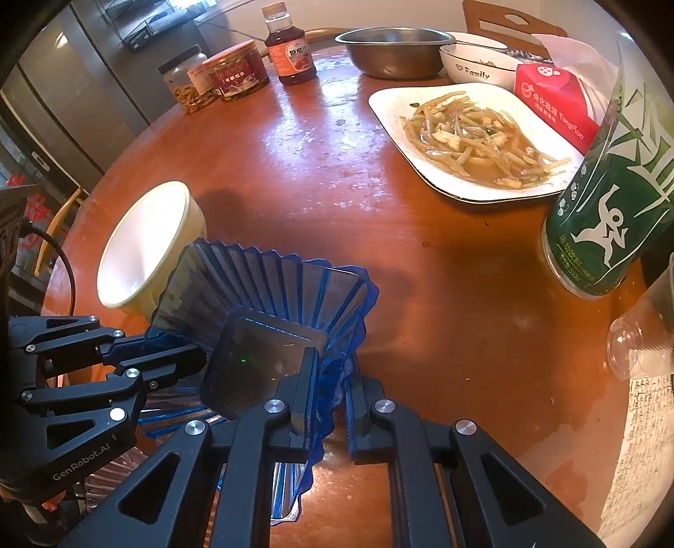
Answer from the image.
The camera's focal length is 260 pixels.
(1) Tell me how far into the scene point (x=185, y=172) sits, measured from the camera. In cm, please.
Solution: Approx. 26.2 cm
(2) depth of point (x=436, y=406)
In cm, please.
Solution: Approx. 11.4 cm
(3) What is the distance between the camera and point (x=386, y=425)? In cm, please.
Solution: Approx. 7.2 cm
